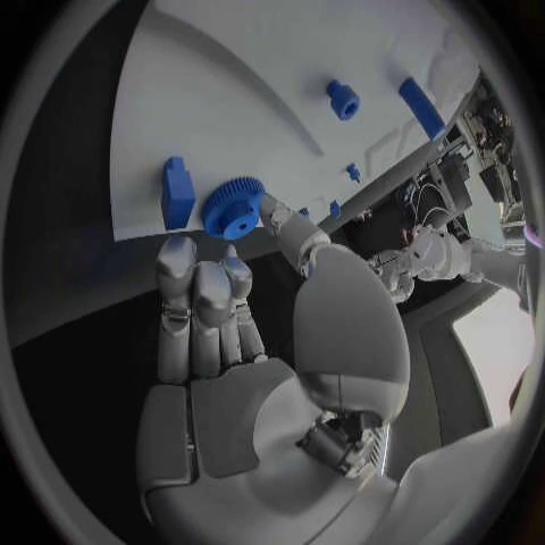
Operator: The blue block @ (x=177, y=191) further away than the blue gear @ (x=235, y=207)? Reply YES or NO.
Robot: NO
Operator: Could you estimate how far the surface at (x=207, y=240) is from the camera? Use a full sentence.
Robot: Relative to the camera, the surface at (x=207, y=240) sits at a depth of 17.6 centimetres.
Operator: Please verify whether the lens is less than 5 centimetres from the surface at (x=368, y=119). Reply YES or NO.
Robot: NO
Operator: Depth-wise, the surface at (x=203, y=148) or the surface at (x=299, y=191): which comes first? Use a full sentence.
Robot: Of the surface at (x=203, y=148) and the surface at (x=299, y=191), the one in front from the camera's view is the surface at (x=203, y=148).
